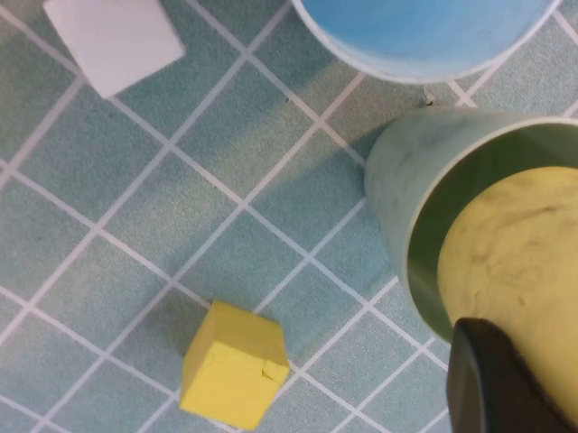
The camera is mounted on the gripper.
[request] Who's farther from the camera here, the white cube at (x=113, y=37) or point (x=111, y=237)?
[reply] Point (x=111, y=237)
[request] Point (x=280, y=139) from the white cube at (x=113, y=37), distance? In cm, please.
[reply] 8.0 cm
[request] Seen from the camera, which is farther off, point (x=147, y=128) or point (x=124, y=387)?
[reply] Point (x=124, y=387)
[request] Answer this for the image: point (x=280, y=139) closer to the camera than point (x=495, y=418)?
[reply] No
[request] Any idea how far point (x=111, y=237) is from point (x=124, y=387)? In cm, please.
[reply] 7.6 cm
